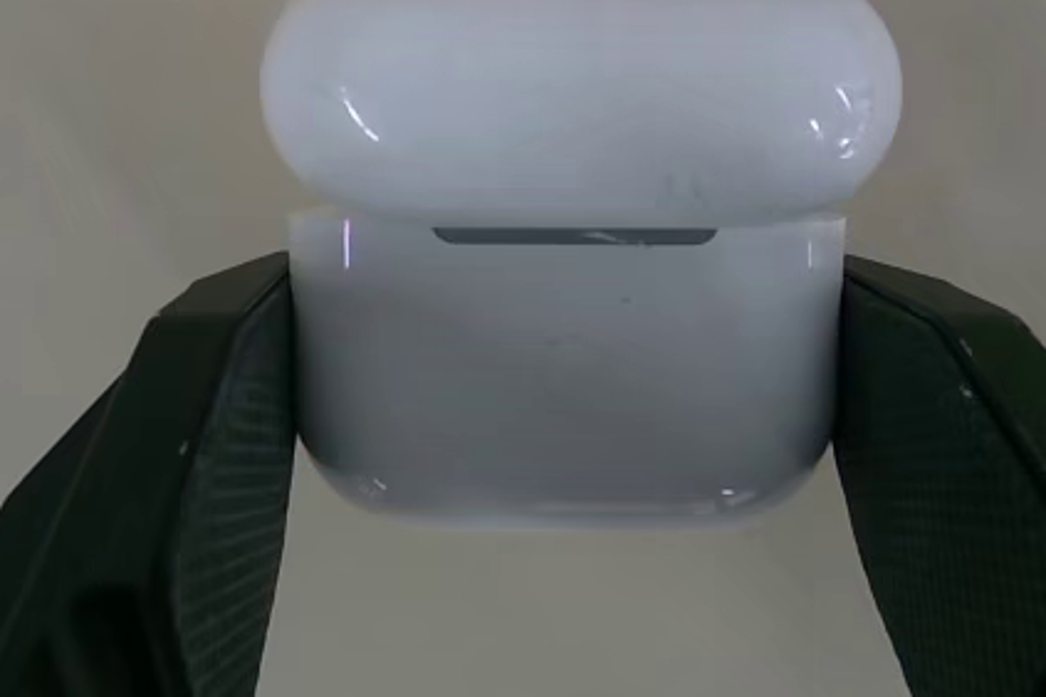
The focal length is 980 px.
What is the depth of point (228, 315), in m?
0.077
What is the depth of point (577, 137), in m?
0.074
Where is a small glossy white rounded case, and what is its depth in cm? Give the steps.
Position in the image: (572, 263)
Edge pixels: (289, 240), (843, 244)
Span in the image = sqrt((843 - 289)^2 + (244 - 240)^2) = 554 px
Actual span ≈ 4.9 cm
Depth = focal length * actual span / span in the image = 980 * 4.9 / 554 = 8.7 cm
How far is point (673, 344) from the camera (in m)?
0.083
